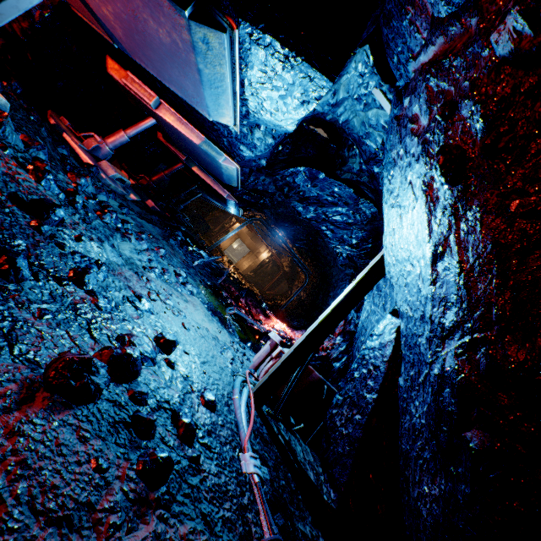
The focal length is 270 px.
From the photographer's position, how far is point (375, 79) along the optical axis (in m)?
3.12

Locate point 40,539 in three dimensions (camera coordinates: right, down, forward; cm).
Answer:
(-74, 86, 86)

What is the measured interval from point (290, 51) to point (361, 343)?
4.87 meters

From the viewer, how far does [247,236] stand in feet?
90.4

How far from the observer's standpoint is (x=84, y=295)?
2.03 m

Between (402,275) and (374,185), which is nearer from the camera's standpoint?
(402,275)

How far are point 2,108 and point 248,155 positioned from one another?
134 inches

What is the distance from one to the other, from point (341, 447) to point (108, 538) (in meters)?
2.78

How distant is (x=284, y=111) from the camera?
3.17 meters

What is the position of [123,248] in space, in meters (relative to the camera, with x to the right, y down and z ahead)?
(-1.97, -0.29, 3.64)

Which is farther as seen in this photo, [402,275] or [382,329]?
[382,329]

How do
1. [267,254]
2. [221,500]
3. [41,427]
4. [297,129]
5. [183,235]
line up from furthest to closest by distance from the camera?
[267,254], [183,235], [297,129], [221,500], [41,427]

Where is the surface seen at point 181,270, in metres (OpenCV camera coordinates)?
(-1.82, -0.01, 5.54)

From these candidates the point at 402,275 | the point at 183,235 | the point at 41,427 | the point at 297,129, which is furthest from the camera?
the point at 183,235

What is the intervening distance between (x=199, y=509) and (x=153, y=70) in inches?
175

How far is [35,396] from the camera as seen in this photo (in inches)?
46.2

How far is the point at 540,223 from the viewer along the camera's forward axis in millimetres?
1194

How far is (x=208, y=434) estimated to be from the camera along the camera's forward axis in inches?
79.7

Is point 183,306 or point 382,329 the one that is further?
point 183,306

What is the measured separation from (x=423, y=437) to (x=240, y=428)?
1.49 metres

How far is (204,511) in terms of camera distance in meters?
1.49

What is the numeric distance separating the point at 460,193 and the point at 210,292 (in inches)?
240

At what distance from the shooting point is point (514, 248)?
1.26 m
